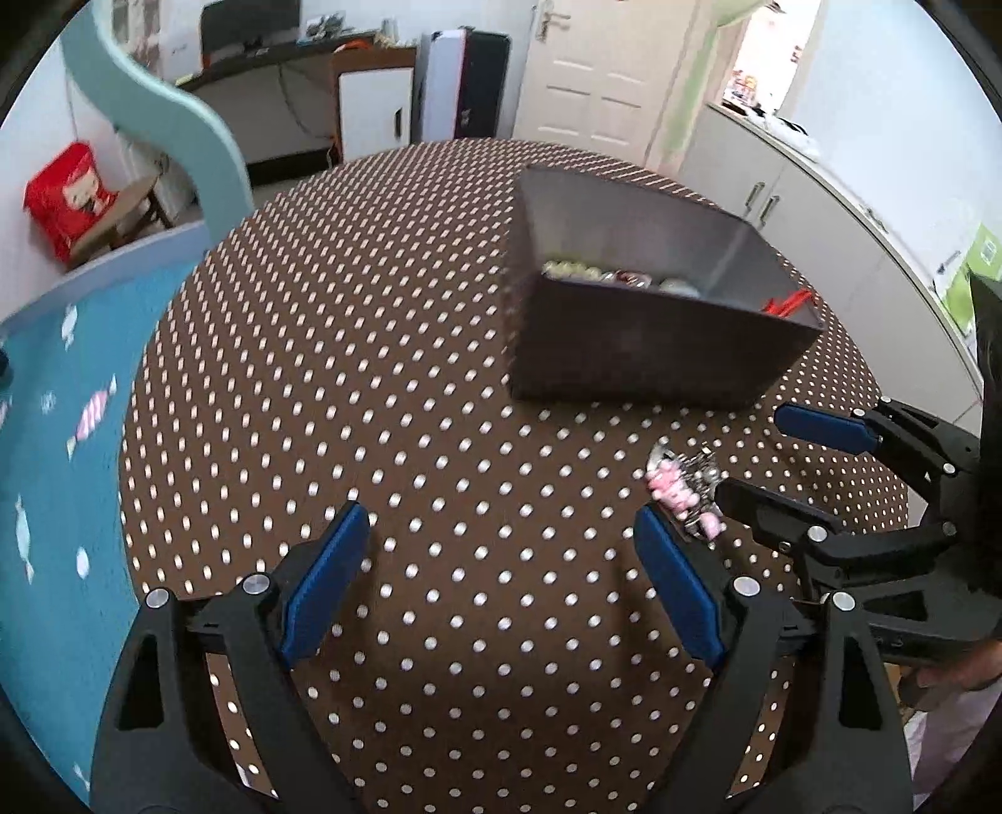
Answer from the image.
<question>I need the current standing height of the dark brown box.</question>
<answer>6.8 centimetres</answer>
